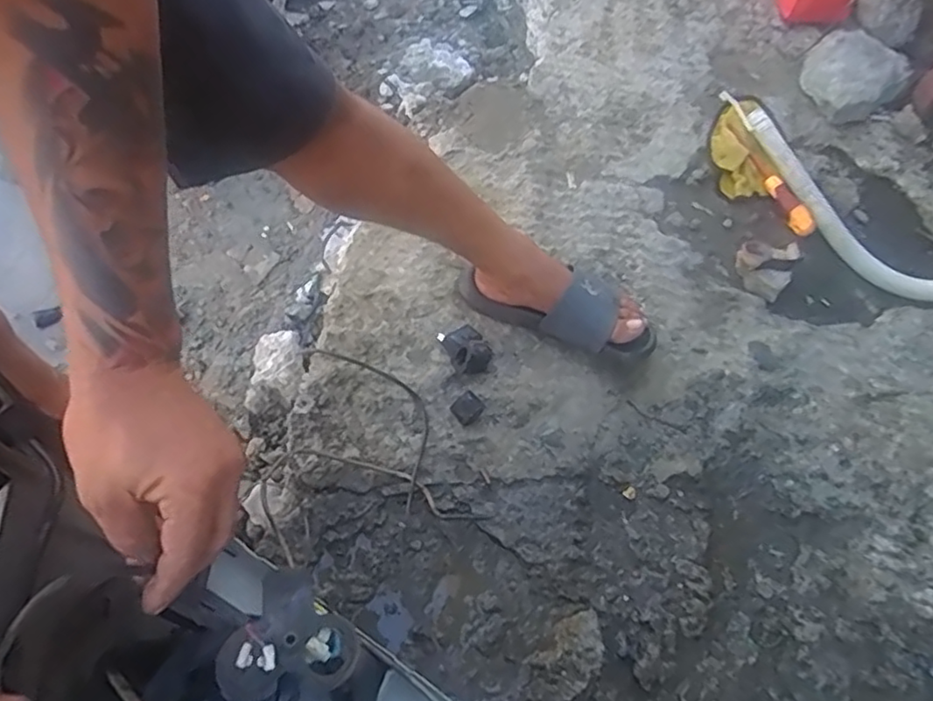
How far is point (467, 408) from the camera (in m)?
0.74
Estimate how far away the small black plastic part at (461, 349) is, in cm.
78.1
